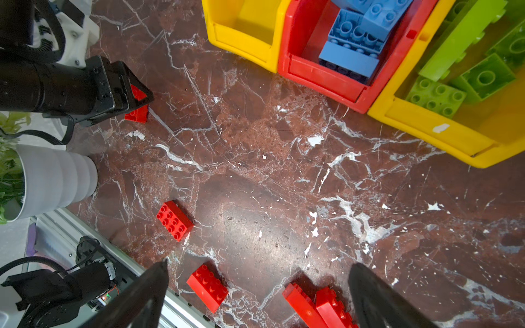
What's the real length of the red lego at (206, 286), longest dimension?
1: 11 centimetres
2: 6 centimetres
2

